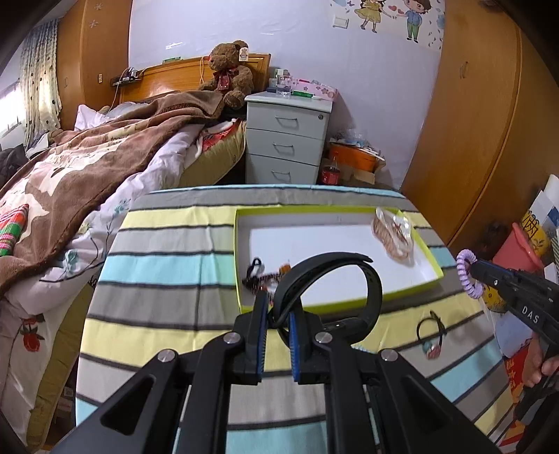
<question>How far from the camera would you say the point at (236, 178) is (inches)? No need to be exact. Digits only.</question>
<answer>47</answer>
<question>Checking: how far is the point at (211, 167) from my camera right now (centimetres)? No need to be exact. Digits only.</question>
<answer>82</answer>
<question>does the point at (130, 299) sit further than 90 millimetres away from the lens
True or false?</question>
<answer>true</answer>
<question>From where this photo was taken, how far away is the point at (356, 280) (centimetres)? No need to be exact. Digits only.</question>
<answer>26</answer>
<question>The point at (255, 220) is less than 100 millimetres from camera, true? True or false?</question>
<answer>false</answer>
